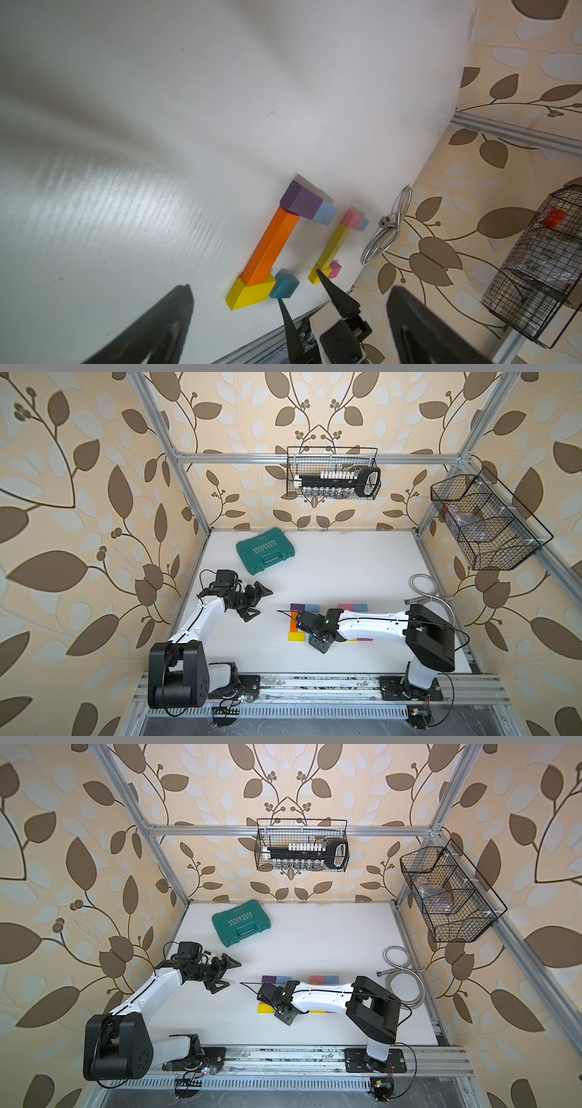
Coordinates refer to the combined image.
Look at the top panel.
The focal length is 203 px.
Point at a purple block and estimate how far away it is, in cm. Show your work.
Position in the image: (301, 198)
Opposite edges: (294, 213), (307, 190)
Size in pixels = sqrt((307 - 294)^2 + (213 - 190)^2) = 26 px
Actual size: about 2.8 cm
Distance from the camera = focal length * actual size / size in pixels = 203 * 2.8 / 26 = 21.9 cm
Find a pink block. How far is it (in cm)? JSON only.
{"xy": [350, 217], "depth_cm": 37.6}
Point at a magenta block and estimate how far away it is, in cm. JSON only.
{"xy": [335, 269], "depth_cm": 44.3}
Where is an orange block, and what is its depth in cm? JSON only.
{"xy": [271, 246], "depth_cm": 22.6}
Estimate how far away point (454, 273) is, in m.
0.669
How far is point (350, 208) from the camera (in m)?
0.384
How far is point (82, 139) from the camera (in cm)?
9.6
